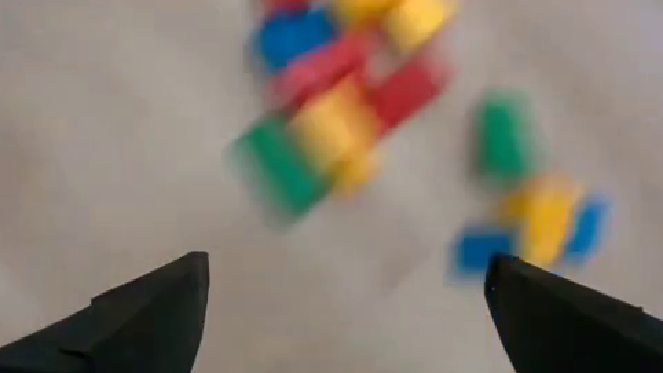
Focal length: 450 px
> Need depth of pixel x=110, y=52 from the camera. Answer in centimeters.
approx. 26.8 centimeters
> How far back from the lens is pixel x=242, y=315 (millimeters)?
approx. 273 millimeters
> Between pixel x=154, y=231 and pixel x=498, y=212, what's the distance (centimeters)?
approx. 23.0 centimeters
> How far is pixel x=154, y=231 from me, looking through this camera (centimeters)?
approx. 26.6 centimeters
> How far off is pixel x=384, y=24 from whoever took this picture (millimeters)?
approx. 291 millimeters
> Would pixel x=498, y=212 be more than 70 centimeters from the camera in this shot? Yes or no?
no
